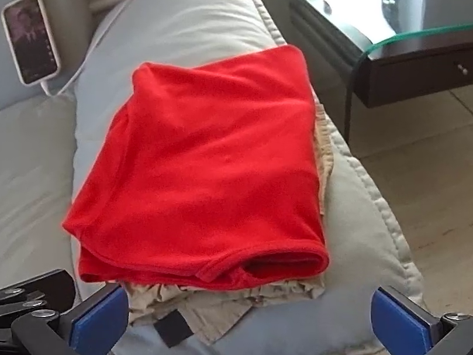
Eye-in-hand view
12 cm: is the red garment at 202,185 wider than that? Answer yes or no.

Yes.

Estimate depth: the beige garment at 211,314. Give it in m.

I'd estimate 0.347 m.

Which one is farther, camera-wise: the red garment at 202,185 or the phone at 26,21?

I'd go with the phone.

